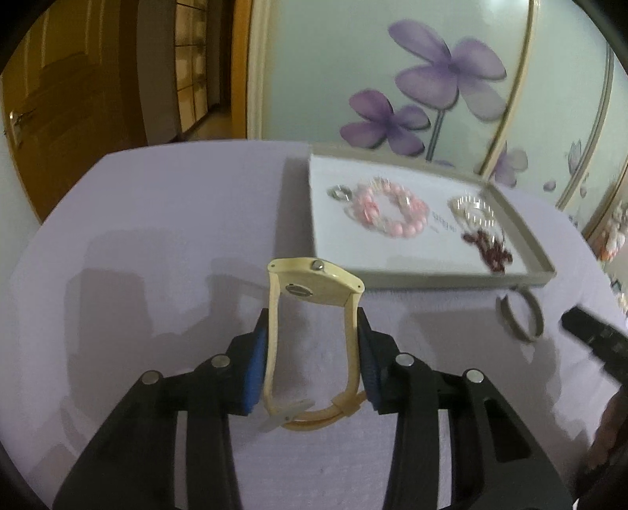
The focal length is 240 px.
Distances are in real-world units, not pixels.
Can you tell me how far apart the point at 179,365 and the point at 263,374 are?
0.076m

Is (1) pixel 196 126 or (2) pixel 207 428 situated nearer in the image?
(2) pixel 207 428

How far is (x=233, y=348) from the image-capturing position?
0.267 ft

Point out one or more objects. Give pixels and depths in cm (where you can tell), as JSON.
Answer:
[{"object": "pink bead bracelet", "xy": [389, 211]}, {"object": "grey cardboard tray", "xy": [451, 280], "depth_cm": 16.7}, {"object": "pearl bracelet", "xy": [471, 209]}, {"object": "cream wristwatch", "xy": [314, 280], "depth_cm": 11.1}]

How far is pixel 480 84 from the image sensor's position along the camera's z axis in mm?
472

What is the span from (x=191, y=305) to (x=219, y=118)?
130.96 inches

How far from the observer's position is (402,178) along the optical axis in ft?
0.972

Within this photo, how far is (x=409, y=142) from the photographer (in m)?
0.657

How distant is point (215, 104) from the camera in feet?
9.223

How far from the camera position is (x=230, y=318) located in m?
0.148

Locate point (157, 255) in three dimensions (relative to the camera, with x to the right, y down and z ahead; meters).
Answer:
(-0.131, 0.000, 0.173)

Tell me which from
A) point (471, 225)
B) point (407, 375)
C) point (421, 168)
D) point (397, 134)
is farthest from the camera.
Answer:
point (397, 134)

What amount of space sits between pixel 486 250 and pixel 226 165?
325mm

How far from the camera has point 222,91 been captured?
2.750m

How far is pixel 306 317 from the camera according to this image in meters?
0.156

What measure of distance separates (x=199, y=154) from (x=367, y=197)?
0.239 metres

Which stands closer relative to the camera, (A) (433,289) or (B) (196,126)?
(A) (433,289)

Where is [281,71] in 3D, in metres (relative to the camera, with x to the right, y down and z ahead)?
(-0.086, -0.479, 0.494)
